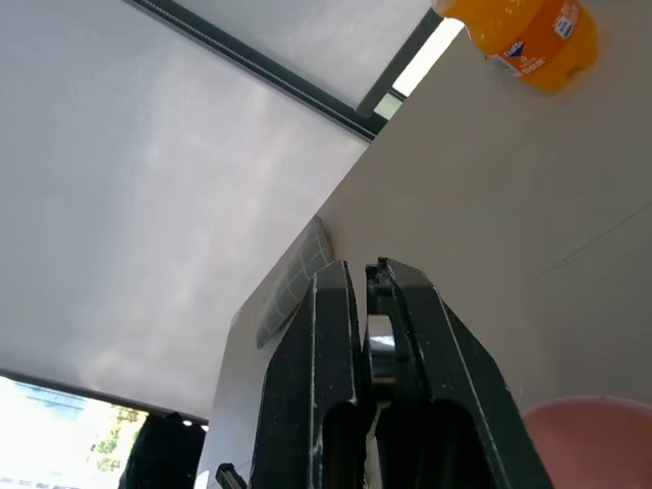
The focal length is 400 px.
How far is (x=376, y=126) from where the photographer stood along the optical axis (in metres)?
0.767

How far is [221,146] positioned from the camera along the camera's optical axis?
0.842 meters

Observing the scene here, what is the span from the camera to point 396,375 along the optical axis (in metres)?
0.062

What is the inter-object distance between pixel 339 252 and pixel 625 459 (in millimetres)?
436

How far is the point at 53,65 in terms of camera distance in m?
0.714

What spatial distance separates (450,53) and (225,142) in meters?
0.493

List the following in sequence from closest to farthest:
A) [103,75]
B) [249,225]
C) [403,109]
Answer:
1. [403,109]
2. [103,75]
3. [249,225]

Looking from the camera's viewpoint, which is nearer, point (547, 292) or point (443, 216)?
point (547, 292)

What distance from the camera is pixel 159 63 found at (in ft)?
2.382

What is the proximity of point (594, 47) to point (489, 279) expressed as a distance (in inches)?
7.35

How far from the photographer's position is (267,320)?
653 mm

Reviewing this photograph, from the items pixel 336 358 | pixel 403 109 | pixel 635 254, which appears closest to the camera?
pixel 336 358

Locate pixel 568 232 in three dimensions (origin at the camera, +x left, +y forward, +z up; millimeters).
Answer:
(-161, 261, 8)

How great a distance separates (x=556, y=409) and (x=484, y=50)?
0.856 feet

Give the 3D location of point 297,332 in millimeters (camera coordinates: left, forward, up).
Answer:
(4, 70, -15)

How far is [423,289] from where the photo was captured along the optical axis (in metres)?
0.077

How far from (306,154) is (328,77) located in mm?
167

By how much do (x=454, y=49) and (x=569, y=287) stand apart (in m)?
0.372

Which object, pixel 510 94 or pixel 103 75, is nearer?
pixel 510 94

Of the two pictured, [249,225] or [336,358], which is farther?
[249,225]

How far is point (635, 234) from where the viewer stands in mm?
223

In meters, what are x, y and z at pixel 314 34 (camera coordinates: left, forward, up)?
(0.014, 0.677, 0.359)

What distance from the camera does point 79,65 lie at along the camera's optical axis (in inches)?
28.24
